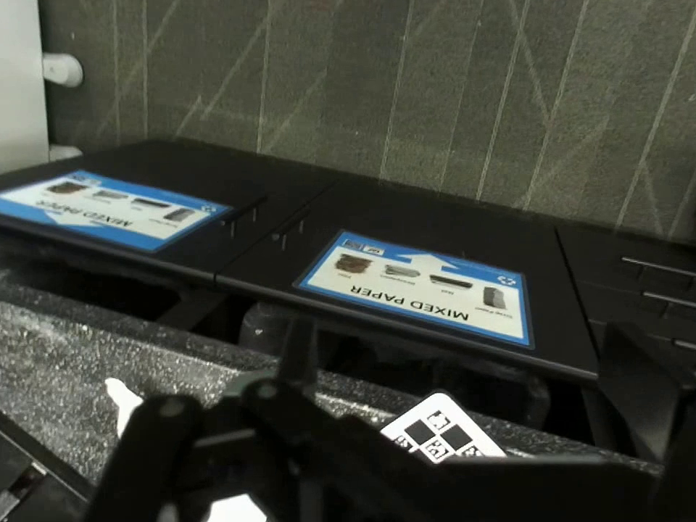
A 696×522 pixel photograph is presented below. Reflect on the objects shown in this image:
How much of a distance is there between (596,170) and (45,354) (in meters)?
1.038

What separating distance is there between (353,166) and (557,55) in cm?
48.1

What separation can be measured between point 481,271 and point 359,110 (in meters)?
0.570

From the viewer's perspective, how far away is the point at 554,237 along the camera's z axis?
3.202 ft

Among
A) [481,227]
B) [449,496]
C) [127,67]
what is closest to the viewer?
[449,496]

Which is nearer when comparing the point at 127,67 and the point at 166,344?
the point at 166,344

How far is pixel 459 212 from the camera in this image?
1025mm

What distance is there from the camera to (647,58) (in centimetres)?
101.1

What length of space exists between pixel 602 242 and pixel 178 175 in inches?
31.12

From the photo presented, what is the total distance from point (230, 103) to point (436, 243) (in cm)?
67.6

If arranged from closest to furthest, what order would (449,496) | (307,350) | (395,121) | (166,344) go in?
(449,496), (307,350), (166,344), (395,121)

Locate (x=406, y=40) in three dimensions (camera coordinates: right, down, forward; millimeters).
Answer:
(122, -461, 1111)

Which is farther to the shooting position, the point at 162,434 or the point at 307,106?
the point at 307,106

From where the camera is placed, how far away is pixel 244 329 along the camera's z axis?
0.684 metres

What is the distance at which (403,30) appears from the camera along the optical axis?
1.105 metres

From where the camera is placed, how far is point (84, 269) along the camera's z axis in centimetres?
69.9

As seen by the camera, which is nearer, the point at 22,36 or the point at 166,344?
the point at 166,344

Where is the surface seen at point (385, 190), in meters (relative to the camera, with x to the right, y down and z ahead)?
(0.078, -0.147, 1.108)

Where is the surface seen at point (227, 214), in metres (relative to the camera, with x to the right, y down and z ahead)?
(-0.187, -0.073, 0.831)

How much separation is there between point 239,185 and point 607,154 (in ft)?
2.450

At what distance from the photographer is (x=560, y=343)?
602 millimetres

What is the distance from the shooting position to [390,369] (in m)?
0.658

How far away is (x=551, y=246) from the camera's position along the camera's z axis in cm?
91.9
